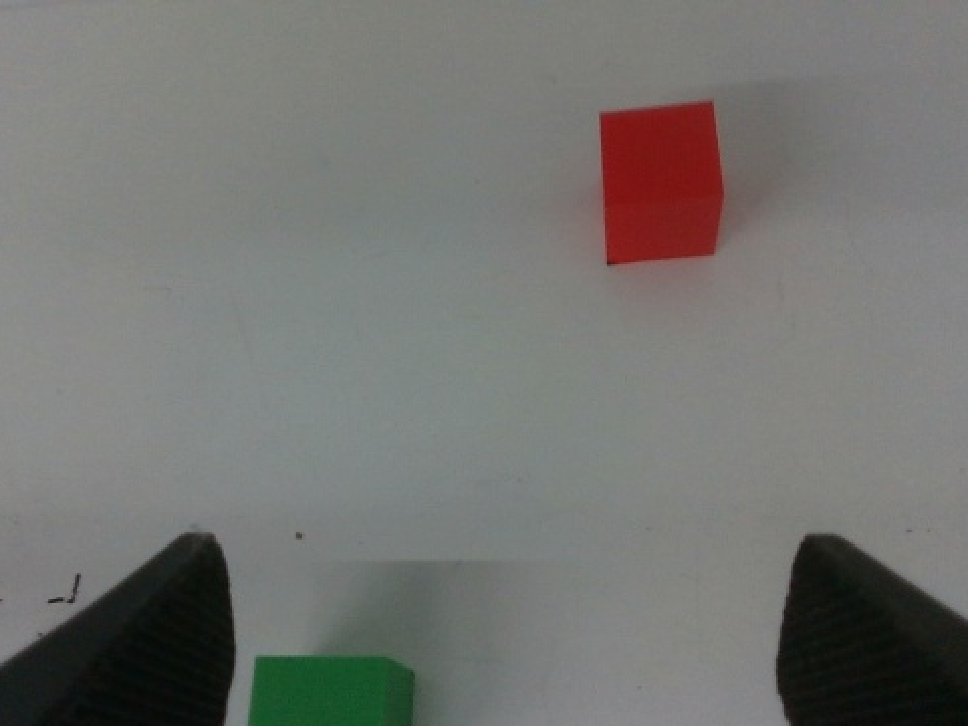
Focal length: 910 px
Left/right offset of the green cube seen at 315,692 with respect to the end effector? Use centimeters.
About 5.8 cm left, I think.

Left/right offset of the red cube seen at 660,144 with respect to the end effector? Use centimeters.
About 8.2 cm right, I think.

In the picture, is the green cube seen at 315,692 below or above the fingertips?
In the picture, the green cube seen at 315,692 is below the fingertips.

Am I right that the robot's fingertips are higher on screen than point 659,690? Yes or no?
Yes.

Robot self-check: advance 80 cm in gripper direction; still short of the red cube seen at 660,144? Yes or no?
no

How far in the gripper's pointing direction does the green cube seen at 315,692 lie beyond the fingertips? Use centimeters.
Around 16.8 cm to go.

